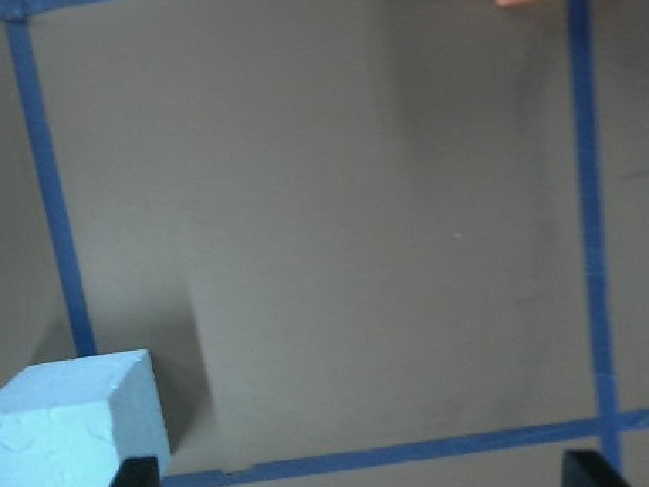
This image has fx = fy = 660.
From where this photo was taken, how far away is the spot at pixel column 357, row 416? 38.0 centimeters or so.
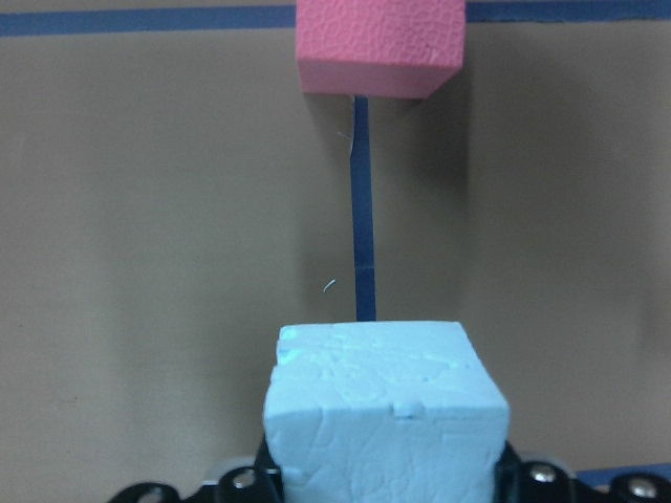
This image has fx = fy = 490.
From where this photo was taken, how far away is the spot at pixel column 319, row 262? 24.0 centimeters or so.
